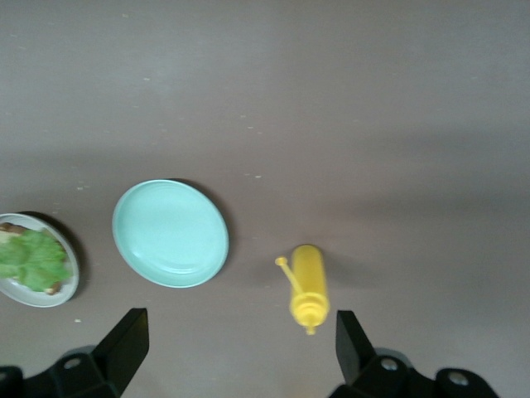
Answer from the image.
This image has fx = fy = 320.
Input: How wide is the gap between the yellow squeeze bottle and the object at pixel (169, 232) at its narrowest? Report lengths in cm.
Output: 8.4cm
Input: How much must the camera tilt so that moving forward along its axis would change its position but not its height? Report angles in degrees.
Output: 70 degrees
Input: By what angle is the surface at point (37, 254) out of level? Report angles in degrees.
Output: 1 degree
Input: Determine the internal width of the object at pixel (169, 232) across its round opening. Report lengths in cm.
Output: 19.0cm
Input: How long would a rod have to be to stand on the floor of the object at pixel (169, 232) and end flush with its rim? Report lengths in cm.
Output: 2.1cm
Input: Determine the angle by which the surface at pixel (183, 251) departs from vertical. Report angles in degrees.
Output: 88 degrees
